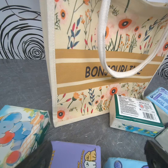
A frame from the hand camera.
Query: If the gripper moves 68 millimetres in the direction it points, is it still short of the purple plastic-wrapped tissue pack at <73, 157>, or not?
Result: nope
Query: Are the gripper and the purple plastic-wrapped tissue pack at <73, 157> aligned to within 40 millimetres?
Result: nope
